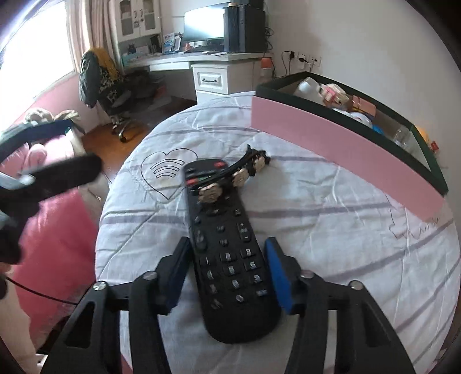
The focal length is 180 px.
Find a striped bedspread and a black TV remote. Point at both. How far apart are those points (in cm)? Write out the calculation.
Striped bedspread: at (341, 227), depth ≈ 12.2 cm
Black TV remote: at (241, 309), depth ≈ 8.1 cm
Offset in the image plane ≈ 9.3 cm
Depth offset = 12.2 − 8.1 = 4.1 cm
Straight-line distance = √(offset in the image plane² + depth offset²) = √(9.3² + 4.1²) = 10.2 cm
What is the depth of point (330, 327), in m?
0.075
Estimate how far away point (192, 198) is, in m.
0.134
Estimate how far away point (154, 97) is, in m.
1.446
